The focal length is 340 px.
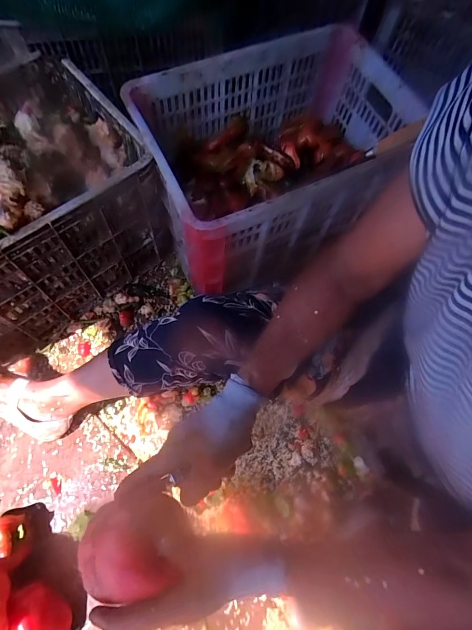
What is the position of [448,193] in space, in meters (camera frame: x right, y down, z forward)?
(0.153, -0.086, 0.250)

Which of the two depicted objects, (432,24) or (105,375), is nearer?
(105,375)

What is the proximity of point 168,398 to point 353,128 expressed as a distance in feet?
2.497

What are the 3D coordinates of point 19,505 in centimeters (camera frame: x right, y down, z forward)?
(-40.5, 35.7, 60.5)

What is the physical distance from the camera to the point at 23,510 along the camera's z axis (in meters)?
0.602

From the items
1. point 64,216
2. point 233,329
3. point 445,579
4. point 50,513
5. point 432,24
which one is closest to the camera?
point 445,579

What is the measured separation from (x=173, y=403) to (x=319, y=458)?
31.9cm

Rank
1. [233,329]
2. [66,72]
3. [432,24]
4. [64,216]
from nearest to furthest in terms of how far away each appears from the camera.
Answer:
1. [233,329]
2. [64,216]
3. [66,72]
4. [432,24]

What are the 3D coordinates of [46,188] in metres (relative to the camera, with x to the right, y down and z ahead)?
(-0.314, -0.207, 0.566)

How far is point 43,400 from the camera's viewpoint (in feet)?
1.929

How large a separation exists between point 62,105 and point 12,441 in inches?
27.31

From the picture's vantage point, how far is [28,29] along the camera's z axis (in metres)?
0.722

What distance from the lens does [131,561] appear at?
280 mm

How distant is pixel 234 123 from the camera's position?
831mm

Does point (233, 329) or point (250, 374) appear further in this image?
point (233, 329)

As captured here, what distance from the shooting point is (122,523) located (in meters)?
0.296

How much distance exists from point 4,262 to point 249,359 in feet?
1.417

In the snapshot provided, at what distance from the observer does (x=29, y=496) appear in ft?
2.004

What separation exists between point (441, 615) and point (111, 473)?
0.551 meters

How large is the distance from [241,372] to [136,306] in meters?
0.497

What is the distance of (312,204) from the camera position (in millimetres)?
624

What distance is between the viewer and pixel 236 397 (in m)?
0.341

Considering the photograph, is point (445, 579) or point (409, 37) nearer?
point (445, 579)
